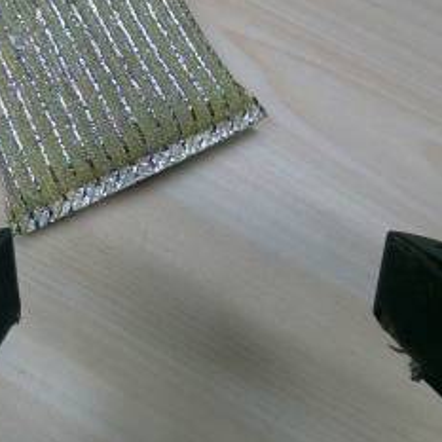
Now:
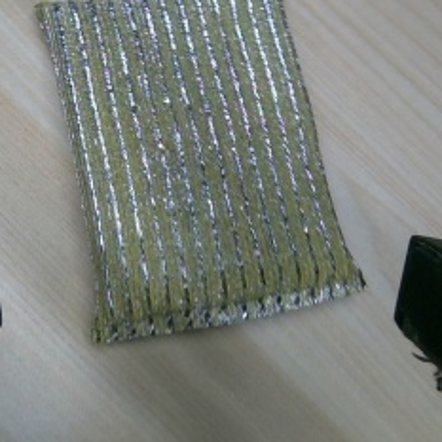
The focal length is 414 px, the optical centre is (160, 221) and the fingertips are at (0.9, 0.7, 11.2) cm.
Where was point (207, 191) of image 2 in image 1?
[81, 58]
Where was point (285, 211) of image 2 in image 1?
[161, 57]
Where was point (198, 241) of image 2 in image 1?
[84, 105]
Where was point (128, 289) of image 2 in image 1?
[30, 169]
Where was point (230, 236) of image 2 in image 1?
[113, 91]
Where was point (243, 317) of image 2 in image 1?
[154, 169]
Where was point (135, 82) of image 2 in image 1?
out of view
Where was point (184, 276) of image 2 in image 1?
[80, 140]
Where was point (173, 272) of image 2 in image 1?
[68, 139]
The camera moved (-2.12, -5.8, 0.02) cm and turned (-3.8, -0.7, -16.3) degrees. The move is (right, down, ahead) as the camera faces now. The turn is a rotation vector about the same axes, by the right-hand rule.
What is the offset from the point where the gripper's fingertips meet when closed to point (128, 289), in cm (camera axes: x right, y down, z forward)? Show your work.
Match in image 1: (30, 169)
Lens distortion: small
With the camera's turn undone = (30, 169) rotated by (3.8, 0.7, 16.3) degrees = (58, 107)
Shift in y = 107 - 289 = -182 px
Pixels from centre = 107 - 221 = -114 px
Depth = (focal length * move down - pixels from centre * move ahead) / shift = (414 * (-5.8) - (-114) * 0.02) / (-182) = (-2401.2 - (-2.28)) / (-182) = -2398.92 / (-182) = 13.2 cm
Right of the camera = (x - centre x) * depth / focal length = (128 - 160) * 13.2 / 414 = -1.0 cm
Down from the camera = (y - centre y) * depth / focal length = (289 - 221) * 13.2 / 414 = 2.2 cm
From the fingertips = (right, down, depth) - fingertips = (-1.0, 2.2, 13.2) - (0.9, 0.7, 11.2) = (-1.9, 1.5, 2.0) cm
Would closing now pinch that exact spot? no
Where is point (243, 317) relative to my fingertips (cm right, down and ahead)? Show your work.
Match in image 1: (154, 169)
Lens distortion: small
With the camera's turn undone = (154, 169) rotated by (3.8, 0.7, 16.3) degrees = (178, 142)
Shift in y = 142 - 317 = -175 px
Pixels from centre = 142 - 221 = -79 px
Depth = (focal length * move down - pixels from centre * move ahead) / shift = (414 * (-5.8) - (-79) * 0.02) / (-175) = (-2401.2 - (-1.58)) / (-175) = -2399.62 / (-175) = 13.7 cm
Right of the camera = (x - centre x) * depth / focal length = (243 - 160) * 13.7 / 414 = 2.7 cm
Down from the camera = (y - centre y) * depth / focal length = (317 - 221) * 13.7 / 414 = 3.2 cm
From the fingertips = (right, down, depth) - fingertips = (2.7, 3.2, 13.7) - (0.9, 0.7, 11.2) = (1.8, 2.5, 2.5) cm
Would closing now pinch that exact spot? no
